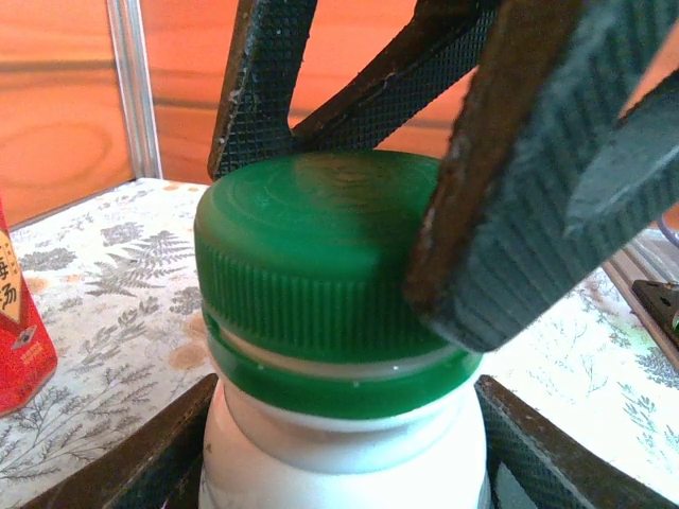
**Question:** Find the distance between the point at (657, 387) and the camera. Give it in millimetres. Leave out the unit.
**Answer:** 314

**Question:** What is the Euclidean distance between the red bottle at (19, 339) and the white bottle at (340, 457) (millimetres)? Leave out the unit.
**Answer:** 281

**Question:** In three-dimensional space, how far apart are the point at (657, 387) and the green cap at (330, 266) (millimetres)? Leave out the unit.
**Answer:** 375

